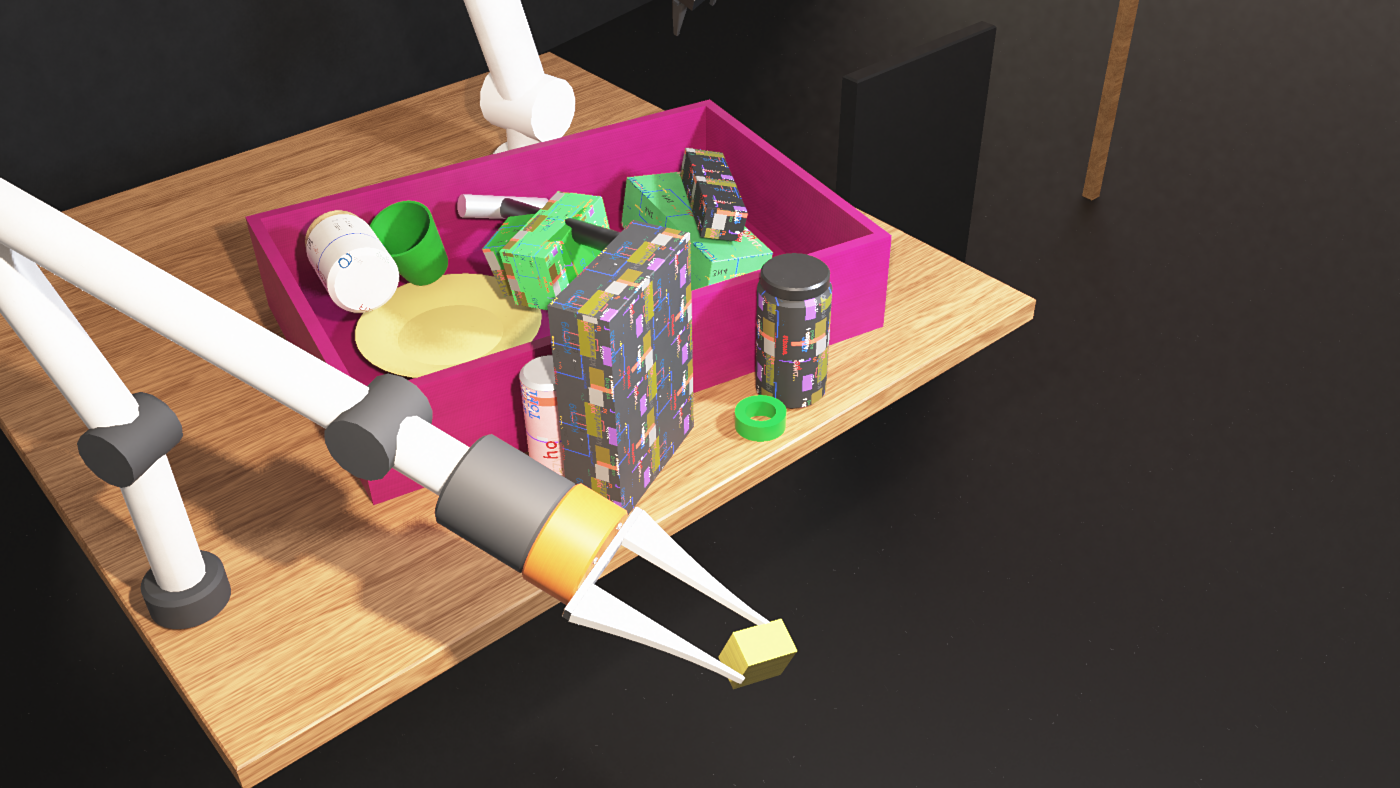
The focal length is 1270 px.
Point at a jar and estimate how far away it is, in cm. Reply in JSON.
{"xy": [793, 329], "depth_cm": 126.6}
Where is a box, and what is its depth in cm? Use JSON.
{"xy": [541, 257], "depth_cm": 134.4}
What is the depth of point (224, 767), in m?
2.081
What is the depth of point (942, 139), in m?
2.681
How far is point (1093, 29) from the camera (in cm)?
449.3
